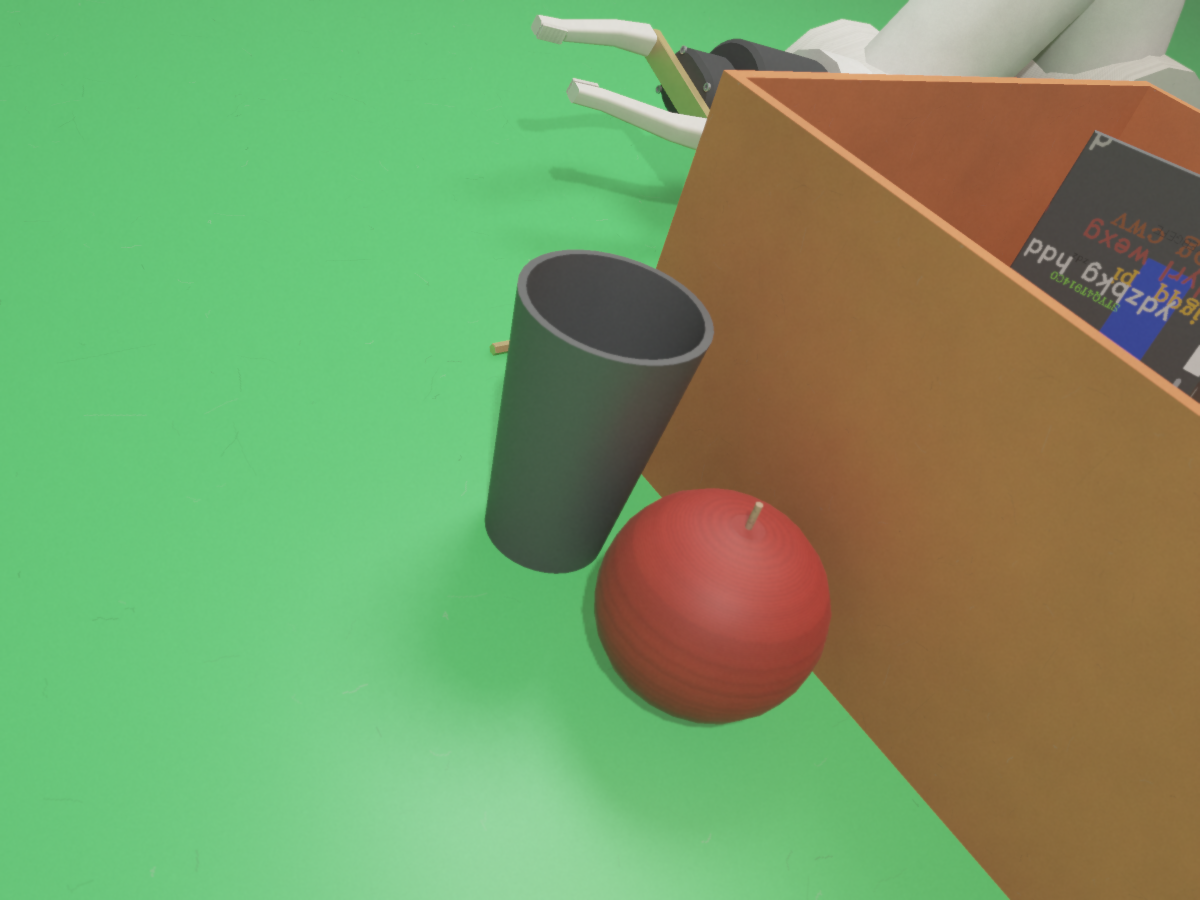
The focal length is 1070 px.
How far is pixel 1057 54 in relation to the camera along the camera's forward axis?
69.3cm

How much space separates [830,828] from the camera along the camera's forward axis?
1.171 feet

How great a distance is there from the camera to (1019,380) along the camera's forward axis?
316 mm

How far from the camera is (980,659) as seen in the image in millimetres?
346

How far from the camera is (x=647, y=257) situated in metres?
0.632

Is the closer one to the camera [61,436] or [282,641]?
[282,641]

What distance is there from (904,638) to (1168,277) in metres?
0.143

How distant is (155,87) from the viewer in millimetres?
632

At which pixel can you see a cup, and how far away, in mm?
(585,400), 351 mm

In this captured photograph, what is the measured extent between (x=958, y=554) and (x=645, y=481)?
159mm

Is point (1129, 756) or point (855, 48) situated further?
point (855, 48)

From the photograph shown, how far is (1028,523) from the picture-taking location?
1.059 feet

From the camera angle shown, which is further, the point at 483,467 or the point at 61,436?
the point at 483,467

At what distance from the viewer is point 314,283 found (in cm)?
52.0

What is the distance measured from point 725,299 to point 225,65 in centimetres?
43.4

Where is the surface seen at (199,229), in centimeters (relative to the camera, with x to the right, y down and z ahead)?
(-19.8, -10.9, 53.0)

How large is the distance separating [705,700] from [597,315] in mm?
148

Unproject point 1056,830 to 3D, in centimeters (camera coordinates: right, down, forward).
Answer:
(14.2, 11.9, 33.5)
